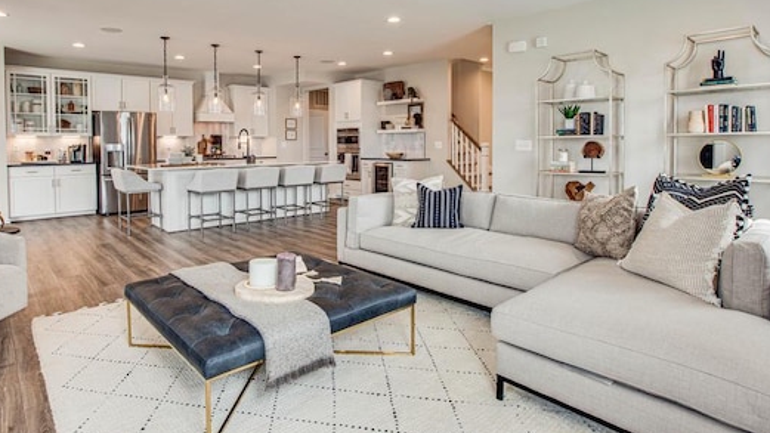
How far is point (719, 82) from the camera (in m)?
4.041
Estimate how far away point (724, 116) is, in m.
4.039
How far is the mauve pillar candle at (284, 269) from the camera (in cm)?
240.4
